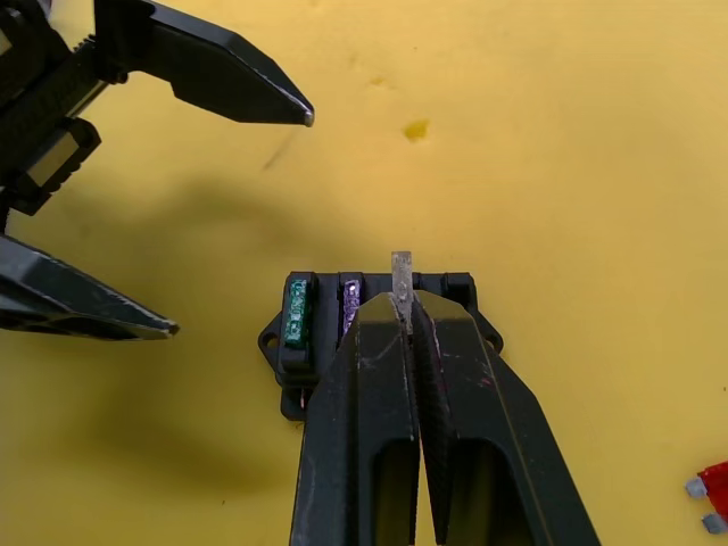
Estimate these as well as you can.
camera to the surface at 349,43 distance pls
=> 22.8 centimetres
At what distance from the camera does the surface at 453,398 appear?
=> 6.3 centimetres
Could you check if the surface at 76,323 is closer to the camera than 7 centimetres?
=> No
